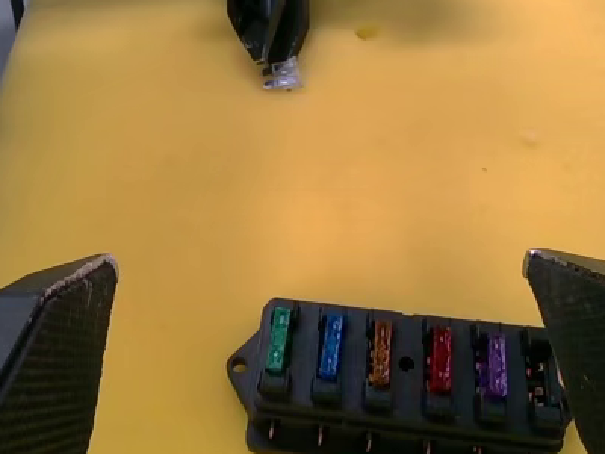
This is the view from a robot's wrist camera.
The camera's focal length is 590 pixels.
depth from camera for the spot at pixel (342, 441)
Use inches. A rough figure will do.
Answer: 7 in.
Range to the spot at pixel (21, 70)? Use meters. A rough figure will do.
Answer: Looks like 0.29 m.
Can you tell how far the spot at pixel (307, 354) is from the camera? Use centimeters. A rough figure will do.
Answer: 18 cm.
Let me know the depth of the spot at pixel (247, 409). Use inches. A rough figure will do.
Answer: It's roughly 8 in from the lens.
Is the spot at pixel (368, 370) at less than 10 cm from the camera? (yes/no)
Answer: no
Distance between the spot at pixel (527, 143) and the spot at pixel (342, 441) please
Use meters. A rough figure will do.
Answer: It's about 0.16 m.
